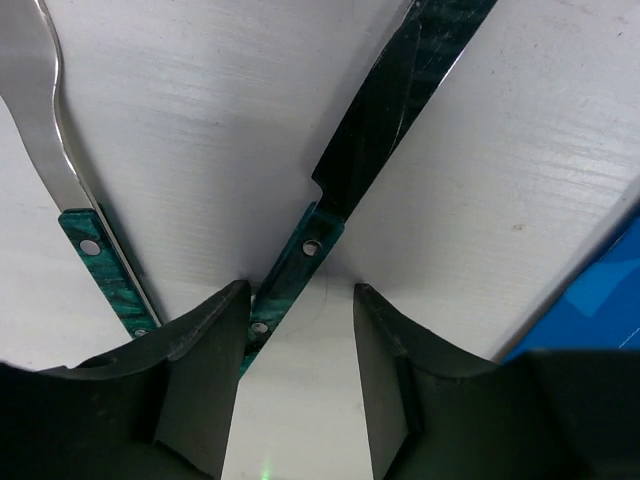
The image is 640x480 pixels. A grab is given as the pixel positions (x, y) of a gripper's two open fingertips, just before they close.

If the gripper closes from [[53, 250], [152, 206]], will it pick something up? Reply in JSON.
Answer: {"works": true}

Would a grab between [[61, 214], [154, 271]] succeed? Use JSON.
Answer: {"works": false, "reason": "slips"}

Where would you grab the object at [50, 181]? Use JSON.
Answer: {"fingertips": [[64, 248], [157, 240]]}

